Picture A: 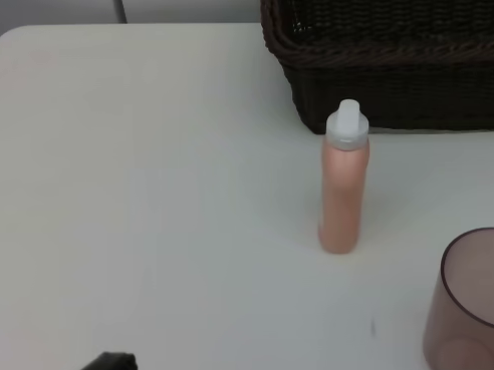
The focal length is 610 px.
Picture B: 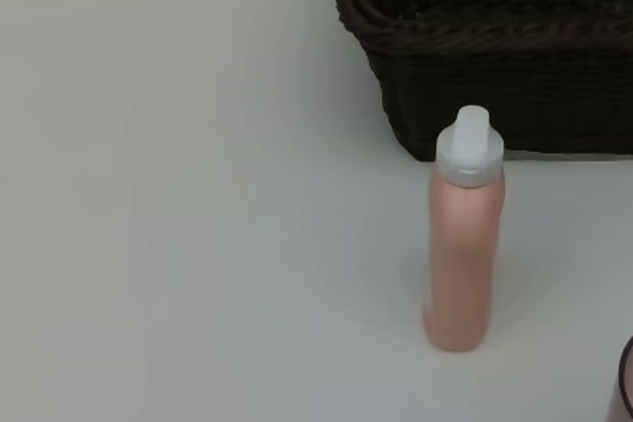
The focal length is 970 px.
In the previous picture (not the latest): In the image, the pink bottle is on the right.
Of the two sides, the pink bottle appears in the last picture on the right.
